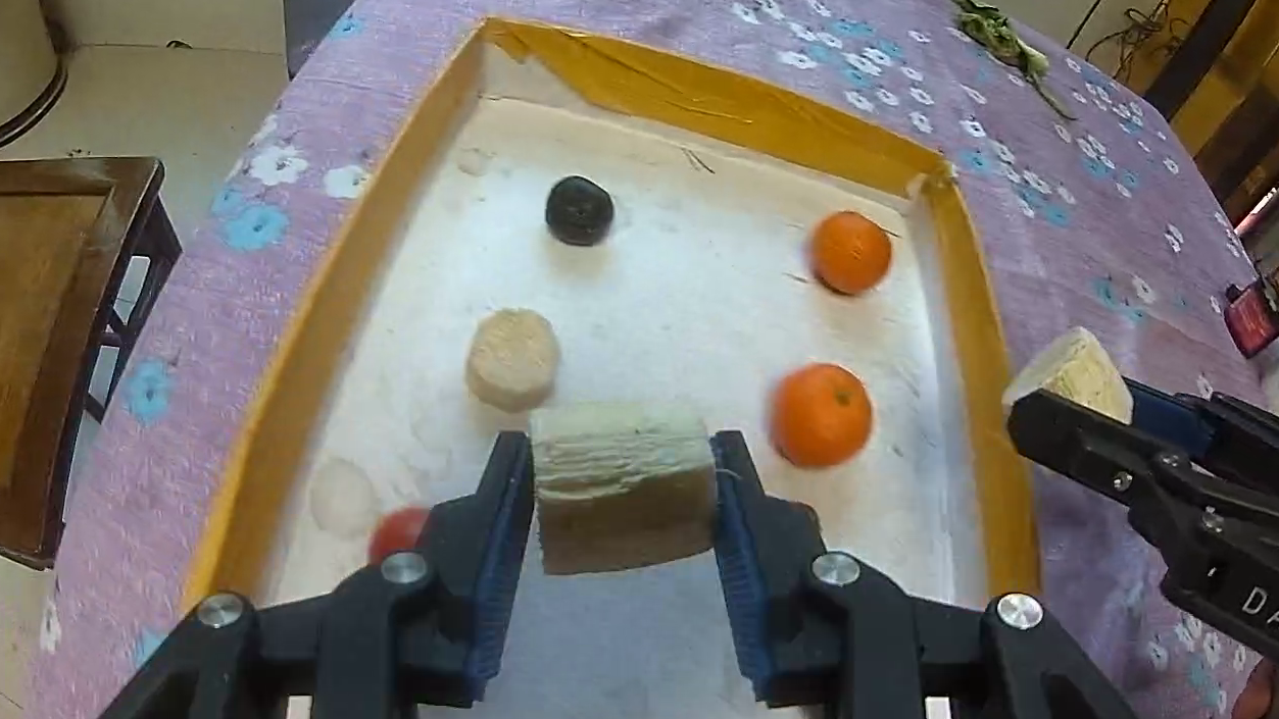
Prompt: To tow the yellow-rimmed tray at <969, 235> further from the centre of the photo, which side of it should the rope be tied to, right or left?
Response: Right.

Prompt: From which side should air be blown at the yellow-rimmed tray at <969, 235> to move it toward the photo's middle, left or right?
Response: Right.

